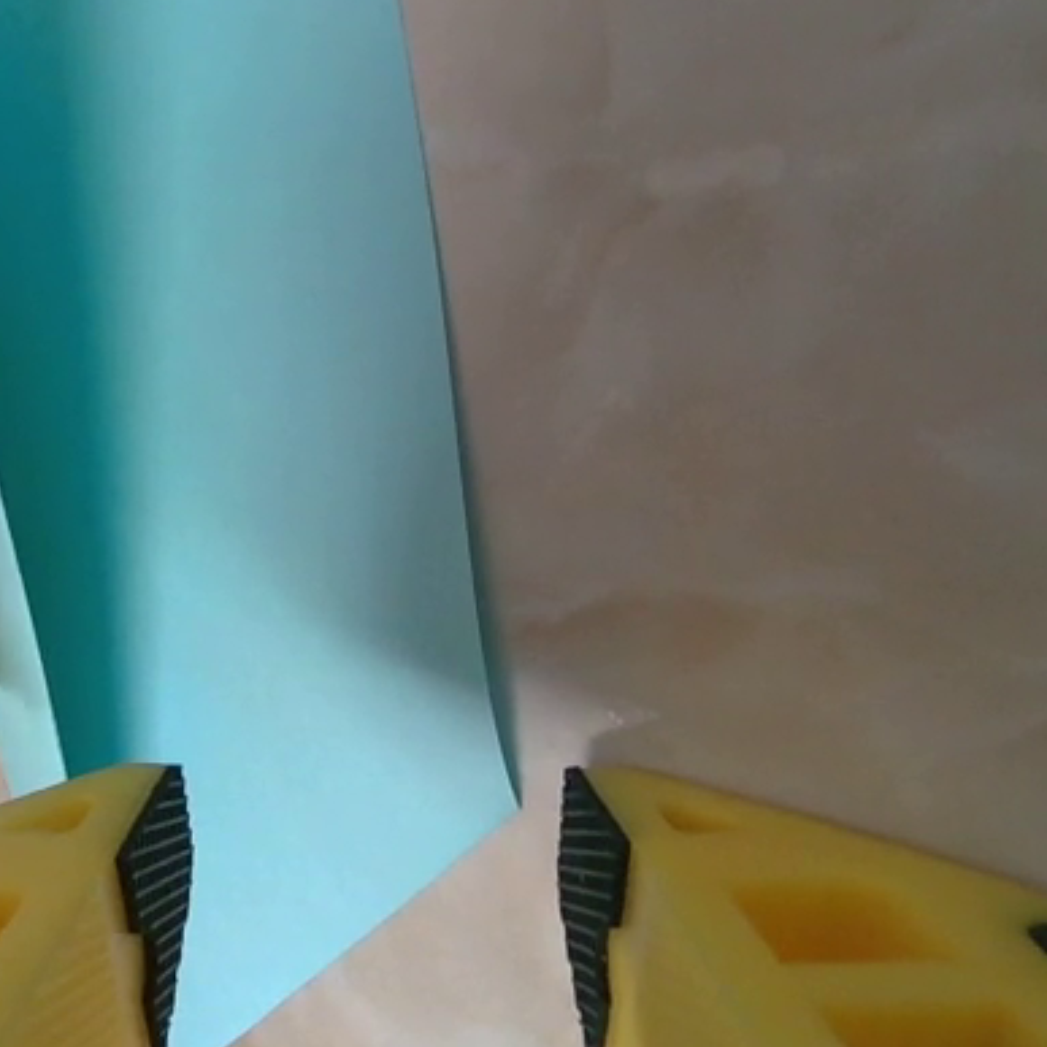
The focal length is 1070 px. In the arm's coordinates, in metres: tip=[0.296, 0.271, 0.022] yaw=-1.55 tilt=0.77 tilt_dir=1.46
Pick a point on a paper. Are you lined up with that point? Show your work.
Paper: pixel (182, 344)
Spot straight below the gripper: (465, 749)
Offset right in the picture ≈ -0.038 m
Offset up in the picture ≈ 0.033 m
Picture right, in the arm's axes = (cos(yaw), sin(yaw)) = (cos(-1.55), sin(-1.55)) = (0.021, -1.000)
Picture up, in the arm's axes = (-sin(yaw), cos(yaw)) = (1.000, 0.021)
Move = offset right × picture right + offset up × picture up = -0.038 × (0.021, -1.000) + 0.033 × (1.000, 0.021) = (0.032, 0.039) m
Goal = tip + move = (0.296, 0.271) + (0.032, 0.039) = (0.328, 0.310) m
Length of the move = √(0.032² + 0.039²) = 0.050 m
Lined up (within 0.02 m)? 0.050 ≥ 0.02, so no
